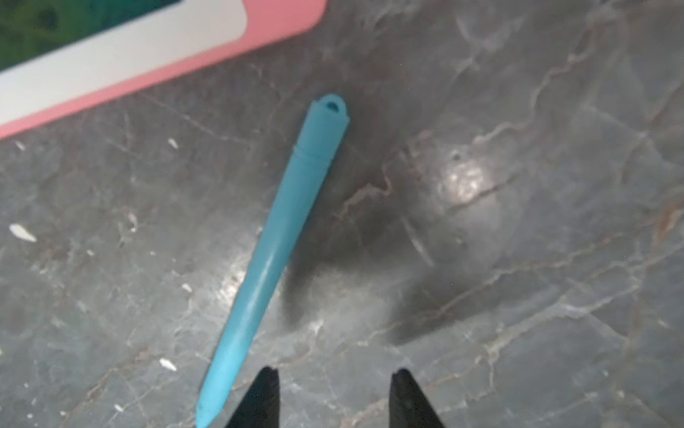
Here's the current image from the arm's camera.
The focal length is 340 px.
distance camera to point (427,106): 7 cm.
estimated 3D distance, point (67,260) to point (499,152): 12 cm.
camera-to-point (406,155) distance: 8 cm.
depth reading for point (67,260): 10 cm.
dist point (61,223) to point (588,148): 13 cm.
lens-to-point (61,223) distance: 9 cm.
